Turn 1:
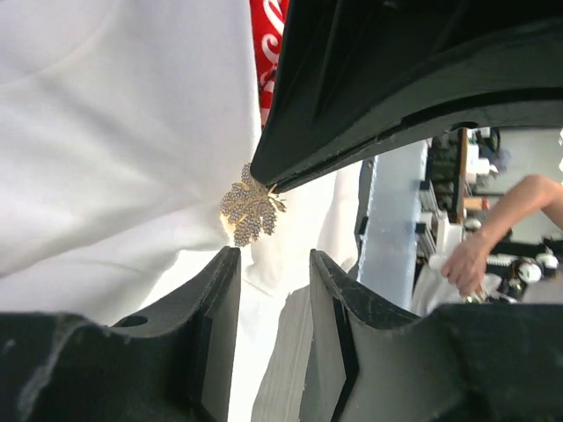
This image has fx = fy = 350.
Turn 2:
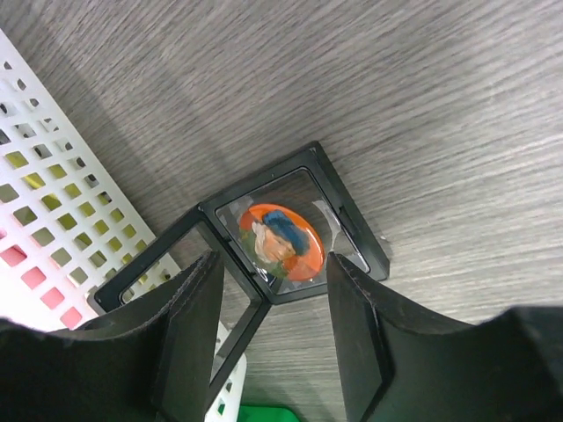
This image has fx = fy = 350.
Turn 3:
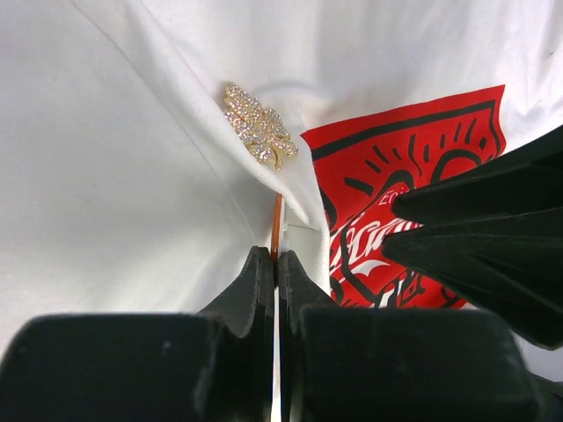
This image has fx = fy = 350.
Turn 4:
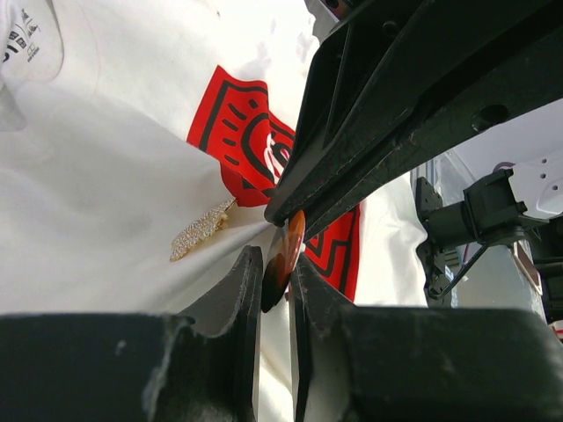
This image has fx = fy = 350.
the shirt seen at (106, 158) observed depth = 229 millimetres.
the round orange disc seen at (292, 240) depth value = 125 millimetres.
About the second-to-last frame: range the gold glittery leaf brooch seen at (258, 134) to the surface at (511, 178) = 110 millimetres.
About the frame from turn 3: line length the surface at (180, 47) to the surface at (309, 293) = 111 millimetres.
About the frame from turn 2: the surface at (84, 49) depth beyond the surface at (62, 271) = 22 millimetres.
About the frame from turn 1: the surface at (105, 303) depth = 151 millimetres.
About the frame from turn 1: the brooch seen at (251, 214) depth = 158 millimetres.
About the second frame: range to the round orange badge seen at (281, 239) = 155 millimetres.
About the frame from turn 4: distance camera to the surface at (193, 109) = 295 millimetres.
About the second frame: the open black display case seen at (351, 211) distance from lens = 146 millimetres.
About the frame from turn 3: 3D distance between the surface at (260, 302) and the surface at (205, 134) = 88 millimetres.
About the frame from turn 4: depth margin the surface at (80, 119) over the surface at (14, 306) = 54 millimetres.
